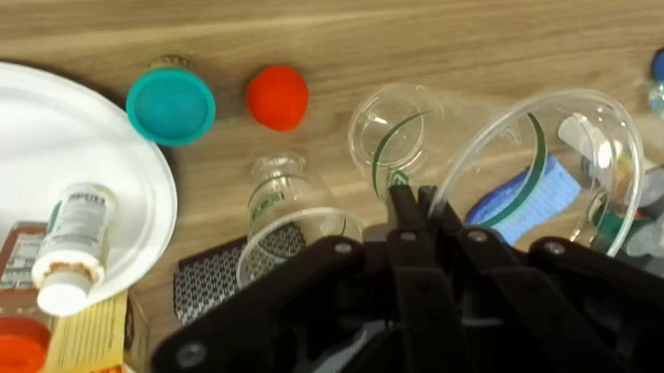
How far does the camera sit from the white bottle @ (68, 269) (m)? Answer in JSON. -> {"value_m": 0.284}
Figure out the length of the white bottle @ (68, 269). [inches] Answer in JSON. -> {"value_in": 3.8}
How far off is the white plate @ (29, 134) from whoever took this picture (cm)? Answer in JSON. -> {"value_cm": 31.5}
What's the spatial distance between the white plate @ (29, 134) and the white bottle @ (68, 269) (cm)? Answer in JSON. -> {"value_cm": 10.0}
